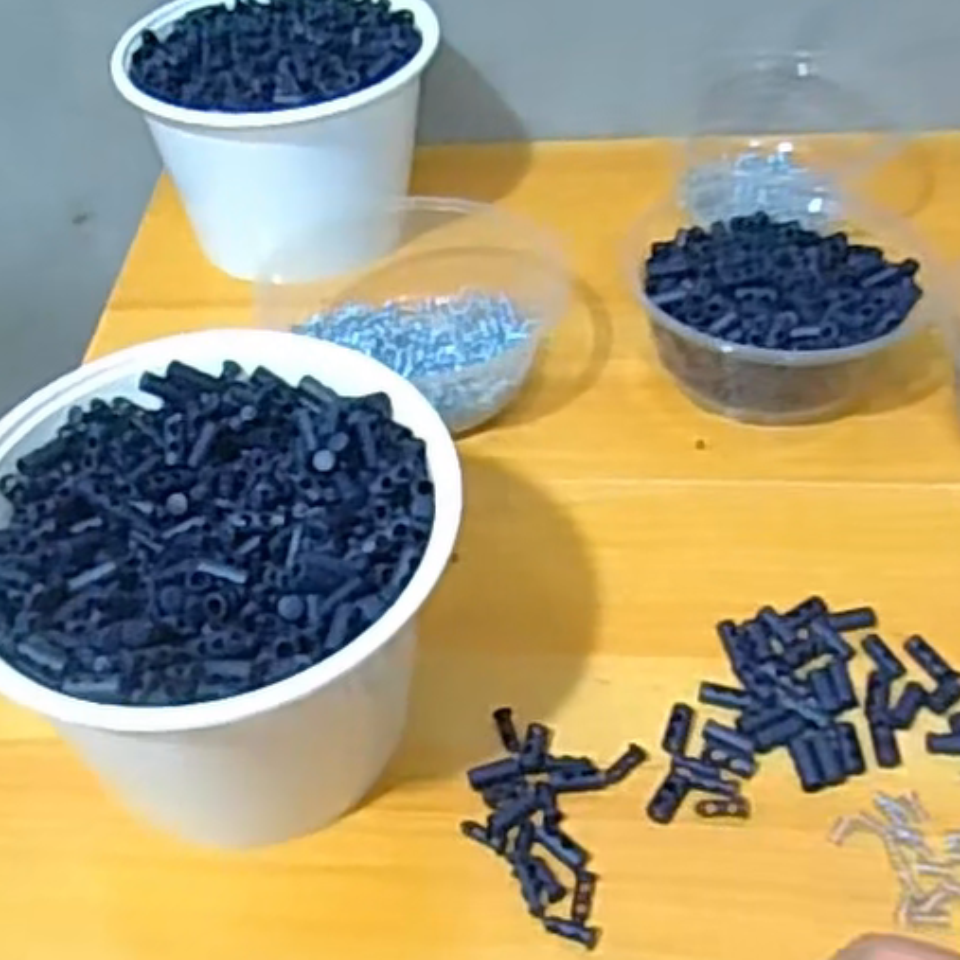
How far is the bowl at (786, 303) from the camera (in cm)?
58.1
